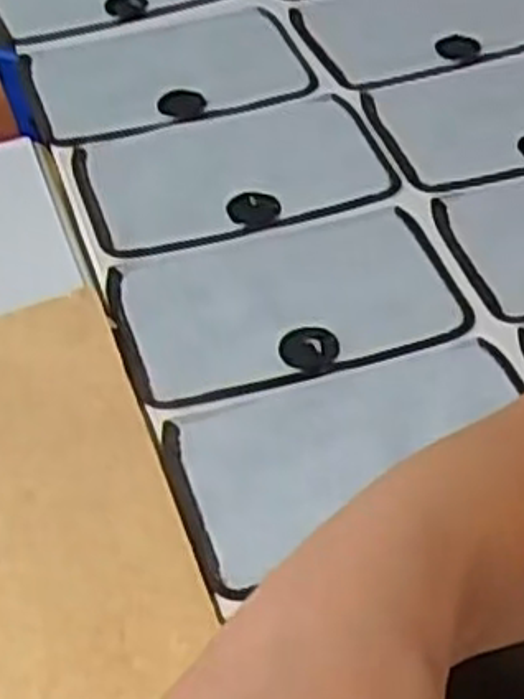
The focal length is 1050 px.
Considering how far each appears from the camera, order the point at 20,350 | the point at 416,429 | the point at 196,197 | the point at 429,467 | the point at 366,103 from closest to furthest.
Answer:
the point at 429,467
the point at 416,429
the point at 20,350
the point at 196,197
the point at 366,103

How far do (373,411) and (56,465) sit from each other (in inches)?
7.49

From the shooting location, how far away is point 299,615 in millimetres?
194

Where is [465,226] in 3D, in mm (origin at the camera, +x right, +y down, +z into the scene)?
(142, -84, 741)

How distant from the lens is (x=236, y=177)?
0.788 meters

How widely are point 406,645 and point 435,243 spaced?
563mm

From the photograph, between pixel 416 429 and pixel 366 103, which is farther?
pixel 366 103

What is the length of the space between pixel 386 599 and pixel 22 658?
38.9 cm

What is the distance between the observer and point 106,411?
65.6 centimetres

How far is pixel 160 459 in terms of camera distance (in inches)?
24.49

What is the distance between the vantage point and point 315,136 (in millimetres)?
830

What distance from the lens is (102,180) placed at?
817 mm

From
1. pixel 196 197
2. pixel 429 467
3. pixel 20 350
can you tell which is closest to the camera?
pixel 429 467

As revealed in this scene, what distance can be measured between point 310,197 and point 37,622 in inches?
14.40

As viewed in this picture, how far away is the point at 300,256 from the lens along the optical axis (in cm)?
73.2

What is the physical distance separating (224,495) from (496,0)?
0.573 meters

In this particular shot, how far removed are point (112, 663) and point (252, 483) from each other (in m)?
0.134

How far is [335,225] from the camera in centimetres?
76.0

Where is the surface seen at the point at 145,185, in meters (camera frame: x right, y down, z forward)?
(-0.082, -0.116, 0.804)

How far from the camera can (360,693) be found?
0.182 m

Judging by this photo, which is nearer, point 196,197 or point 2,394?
point 2,394

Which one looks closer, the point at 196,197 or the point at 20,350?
the point at 20,350

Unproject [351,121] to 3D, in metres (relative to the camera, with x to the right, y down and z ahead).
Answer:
(0.072, -0.175, 0.852)
